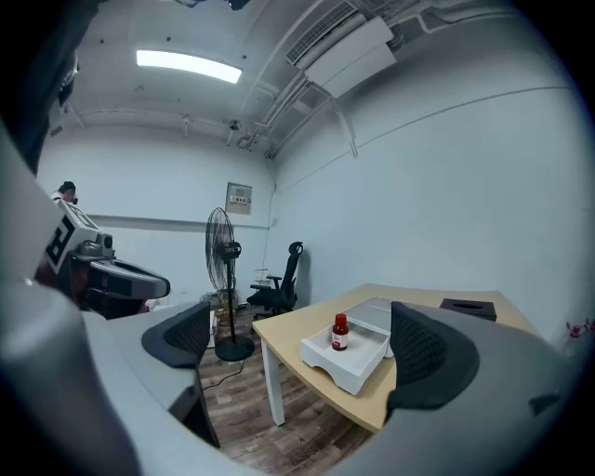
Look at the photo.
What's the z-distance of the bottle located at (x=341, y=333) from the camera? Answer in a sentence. The depth at the bottle located at (x=341, y=333) is 0.32 m.
